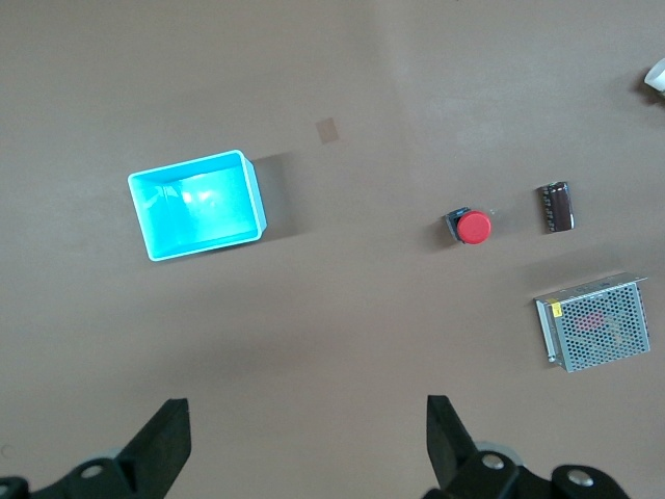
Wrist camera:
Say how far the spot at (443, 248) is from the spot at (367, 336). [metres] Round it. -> 0.16 m.
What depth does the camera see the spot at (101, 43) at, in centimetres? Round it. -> 52 cm.
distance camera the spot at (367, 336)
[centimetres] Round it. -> 57 cm.
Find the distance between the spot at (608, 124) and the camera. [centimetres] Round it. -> 51 cm.
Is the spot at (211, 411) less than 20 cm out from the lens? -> No.
